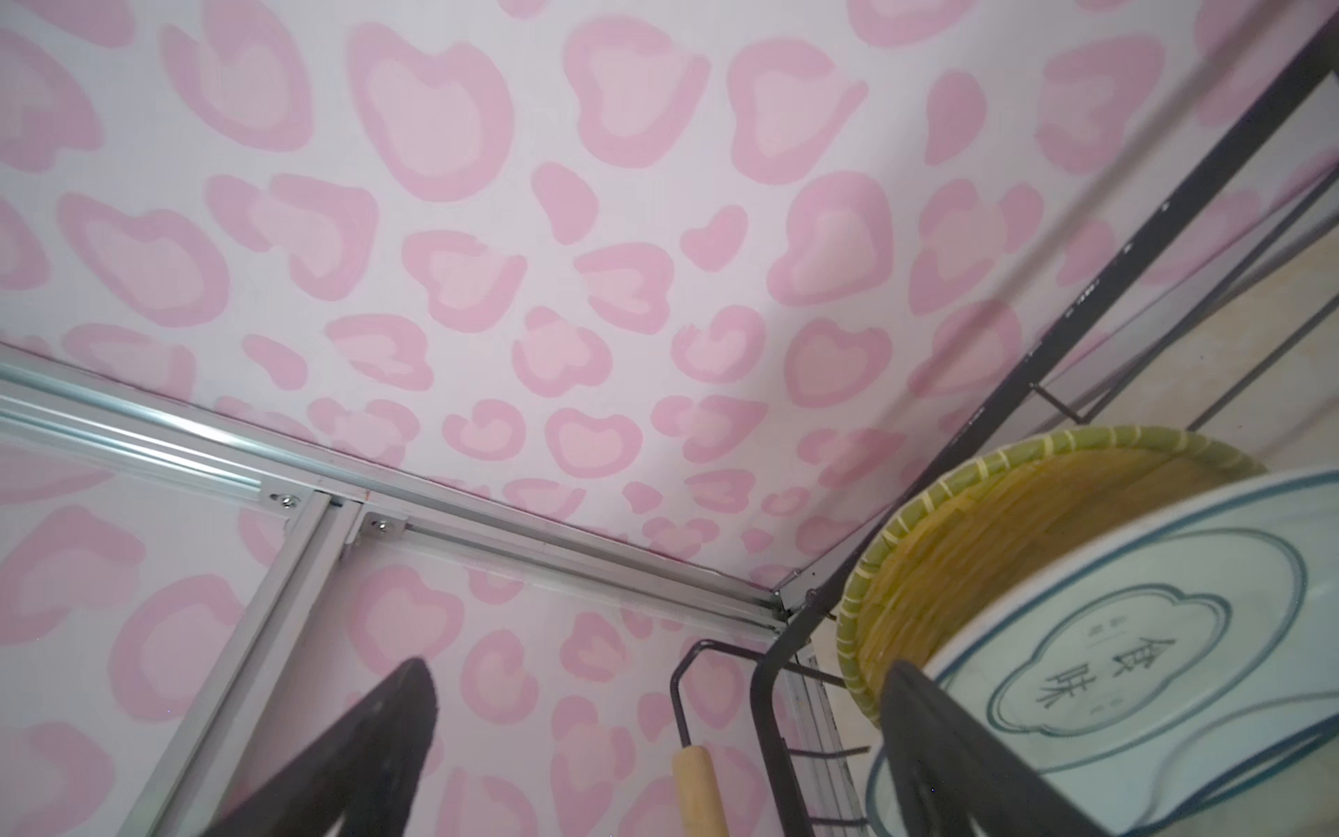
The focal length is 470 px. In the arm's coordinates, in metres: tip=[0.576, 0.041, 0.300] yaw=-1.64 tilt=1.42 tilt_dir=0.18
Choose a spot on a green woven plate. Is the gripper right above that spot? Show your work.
Green woven plate: at (978, 521)
Where the gripper would land: (1216, 817)
Gap right in the picture ≈ 0.024 m (measured in the arm's xy plane; from this camera angle, the point appears left of the landing spot)
Gap up in the picture ≈ 0.074 m
Picture right, in the arm's axes = (cos(yaw), sin(yaw)) = (cos(-1.64), sin(-1.64)) = (-0.069, -0.998)
Picture up, in the arm's axes = (-sin(yaw), cos(yaw)) = (0.998, -0.069)
Move = gap right * picture right + gap up * picture up = 0.024 * (-0.069, -0.998) + 0.074 * (0.998, -0.069) = (0.072, -0.029) m
Goal = tip + move = (0.576, 0.041) + (0.072, -0.029) = (0.648, 0.012) m
Length of the move = sqrt(0.072^2 + (-0.029)^2) = 0.078 m
Lined up (within 0.02 m)? 0.078 >= 0.02, so no
